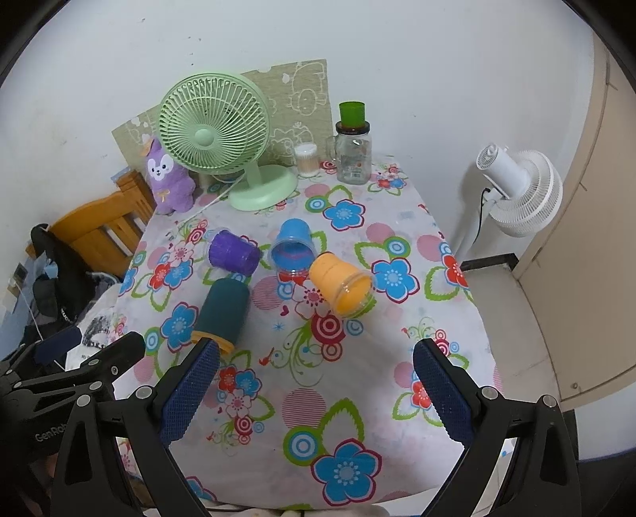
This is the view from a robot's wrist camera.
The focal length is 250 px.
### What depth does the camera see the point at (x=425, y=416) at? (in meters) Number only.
0.254

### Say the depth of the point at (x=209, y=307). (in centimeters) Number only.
32.9

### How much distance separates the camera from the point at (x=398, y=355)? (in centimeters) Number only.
31.0

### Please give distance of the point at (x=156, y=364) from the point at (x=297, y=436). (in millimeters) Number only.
269

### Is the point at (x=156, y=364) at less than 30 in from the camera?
yes

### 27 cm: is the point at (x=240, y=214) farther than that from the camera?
yes

